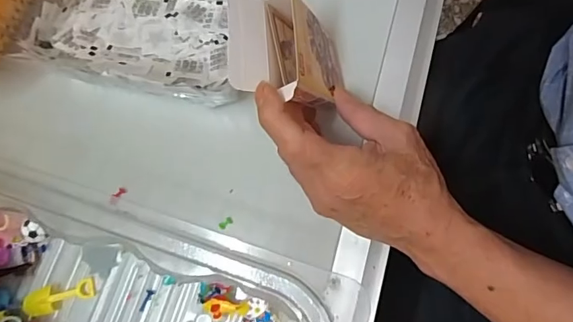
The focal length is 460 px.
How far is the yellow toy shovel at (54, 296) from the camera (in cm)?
33.8
